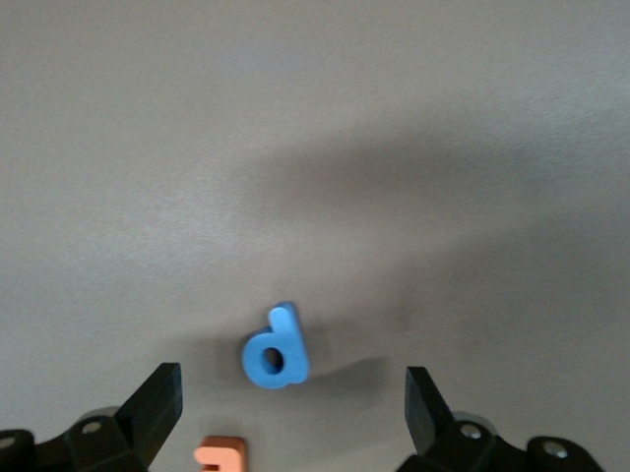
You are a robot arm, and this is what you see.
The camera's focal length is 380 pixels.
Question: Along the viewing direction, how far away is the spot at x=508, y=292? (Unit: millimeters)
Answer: 156

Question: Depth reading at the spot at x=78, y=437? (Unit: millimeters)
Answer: 101

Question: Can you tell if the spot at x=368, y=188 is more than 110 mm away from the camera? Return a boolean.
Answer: true

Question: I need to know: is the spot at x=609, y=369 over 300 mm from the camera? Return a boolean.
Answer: false

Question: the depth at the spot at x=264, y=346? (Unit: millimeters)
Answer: 158

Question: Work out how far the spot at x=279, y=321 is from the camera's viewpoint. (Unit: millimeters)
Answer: 157

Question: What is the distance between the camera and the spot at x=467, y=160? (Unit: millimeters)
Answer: 151

